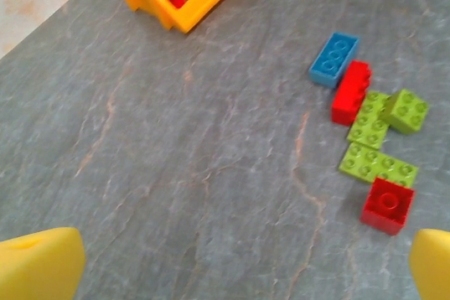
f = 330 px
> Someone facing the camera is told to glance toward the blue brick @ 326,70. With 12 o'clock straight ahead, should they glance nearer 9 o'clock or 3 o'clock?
9 o'clock
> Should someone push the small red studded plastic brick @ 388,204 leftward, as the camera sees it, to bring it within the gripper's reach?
Yes
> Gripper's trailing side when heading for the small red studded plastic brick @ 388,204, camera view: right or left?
Left
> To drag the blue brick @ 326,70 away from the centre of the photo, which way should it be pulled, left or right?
Right
